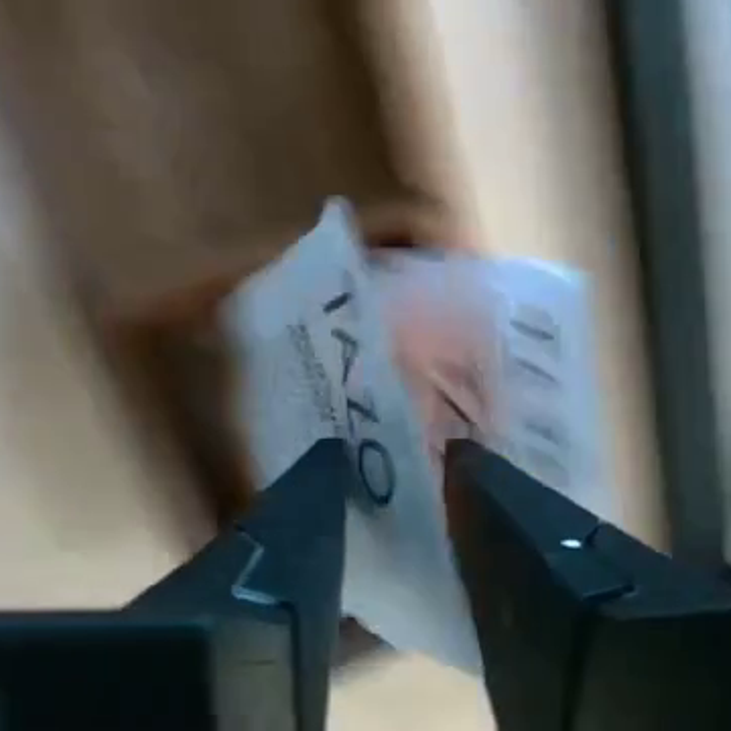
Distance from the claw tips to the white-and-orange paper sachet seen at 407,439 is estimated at 8 millimetres.
